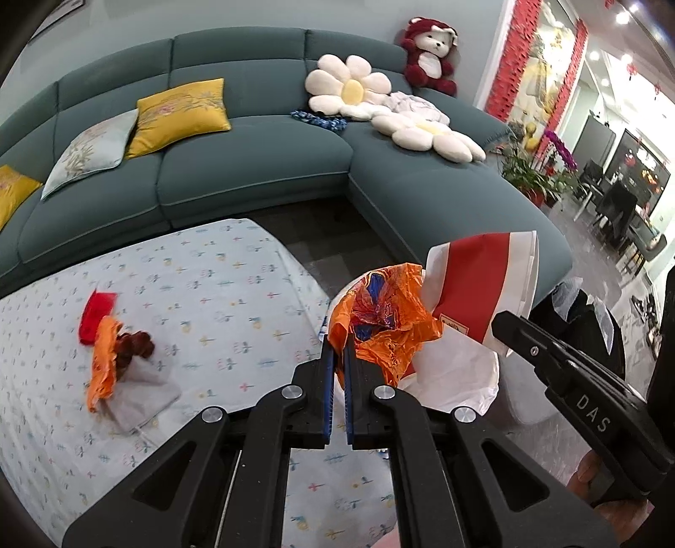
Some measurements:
> Let me know the depth of the spot at (277, 340). I need it in cm. A rough figure will do.
32 centimetres
> What depth does the camera see the spot at (280, 229) at? I need it in cm. A rough figure will do.
111 centimetres
> Taking depth into account, what's the distance between the spot at (277, 340) and the spot at (403, 92)? I need it in cm. A rough figure will do.
164 centimetres
> Is the spot at (332, 218) less than 60 centimetres away from where the picture was taken? Return a boolean.
false
> What distance separates the spot at (403, 92) from the camera? I need it in cm. A rough figure will do.
130 centimetres
